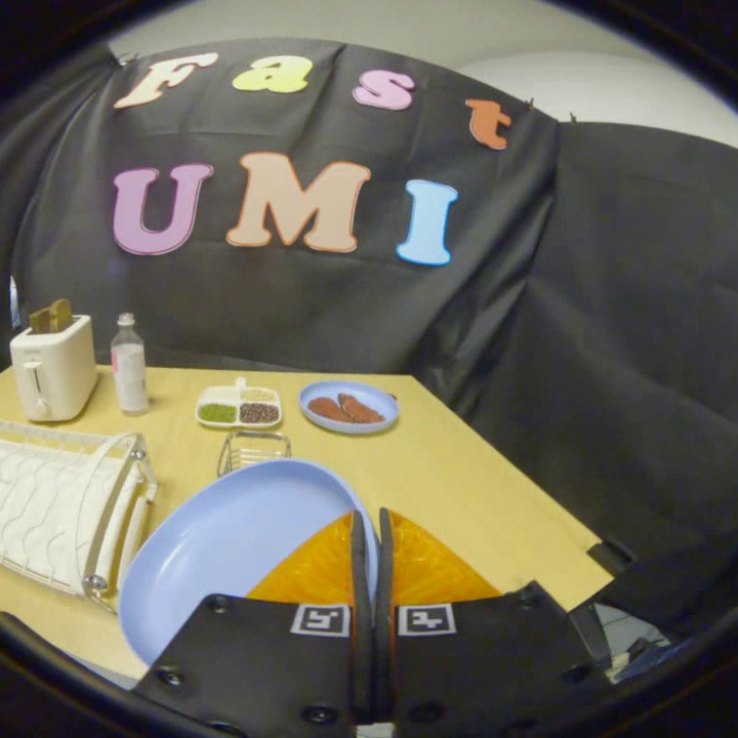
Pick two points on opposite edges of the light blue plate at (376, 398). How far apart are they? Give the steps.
Real span ~ 19.7 cm
Edges: (299, 402), (397, 412)
Span in pixels = sqrt((397 - 299)**2 + (412 - 402)**2) = 99 px
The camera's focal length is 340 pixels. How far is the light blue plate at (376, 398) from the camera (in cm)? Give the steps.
Depth = focal length * real span / span in pixels = 340 * 19.7 / 99 = 67.7 cm
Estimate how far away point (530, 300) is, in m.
1.021
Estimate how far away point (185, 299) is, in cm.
77.6
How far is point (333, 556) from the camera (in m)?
0.101
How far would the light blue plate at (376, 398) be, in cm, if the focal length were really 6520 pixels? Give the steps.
Depth = focal length * real span / span in pixels = 6520 * 19.7 / 99 = 1297.4 cm
